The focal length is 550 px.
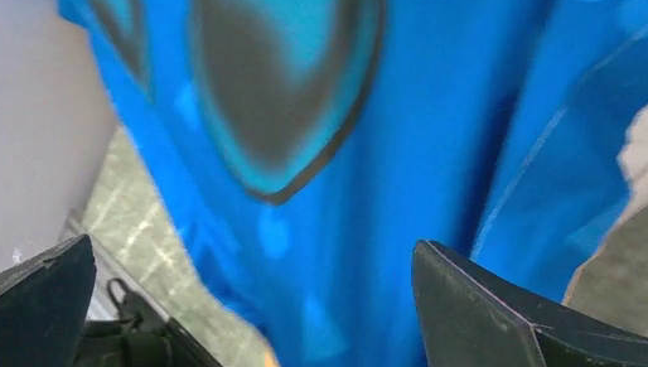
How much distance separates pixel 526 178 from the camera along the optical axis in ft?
0.81

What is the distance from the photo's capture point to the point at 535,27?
24.0 cm

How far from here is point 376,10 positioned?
0.855 feet

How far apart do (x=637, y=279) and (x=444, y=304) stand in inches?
12.44

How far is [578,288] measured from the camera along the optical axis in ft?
1.30

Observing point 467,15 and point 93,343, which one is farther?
point 93,343

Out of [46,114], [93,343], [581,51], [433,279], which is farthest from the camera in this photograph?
[46,114]

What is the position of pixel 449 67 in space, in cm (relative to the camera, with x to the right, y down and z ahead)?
(5.5, -5.2, 25.1)

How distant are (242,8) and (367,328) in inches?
7.04

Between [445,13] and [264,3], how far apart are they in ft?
0.31

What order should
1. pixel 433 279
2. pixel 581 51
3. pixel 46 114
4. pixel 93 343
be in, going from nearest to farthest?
1. pixel 433 279
2. pixel 581 51
3. pixel 93 343
4. pixel 46 114

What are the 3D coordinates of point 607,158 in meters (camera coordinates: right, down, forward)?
(0.122, -0.011, 0.248)

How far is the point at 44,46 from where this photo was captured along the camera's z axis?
0.67 m

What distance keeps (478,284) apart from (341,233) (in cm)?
16.3

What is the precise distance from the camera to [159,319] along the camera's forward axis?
632mm

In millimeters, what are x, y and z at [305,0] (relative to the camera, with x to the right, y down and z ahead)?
(-10, -92, 274)

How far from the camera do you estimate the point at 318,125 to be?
0.27m

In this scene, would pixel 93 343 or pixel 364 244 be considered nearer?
pixel 364 244

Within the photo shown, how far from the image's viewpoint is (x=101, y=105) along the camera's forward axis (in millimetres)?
757

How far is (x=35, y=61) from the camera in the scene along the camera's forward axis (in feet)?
2.19

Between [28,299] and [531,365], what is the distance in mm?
93

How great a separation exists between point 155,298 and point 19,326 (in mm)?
583

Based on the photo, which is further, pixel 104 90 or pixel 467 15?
pixel 104 90
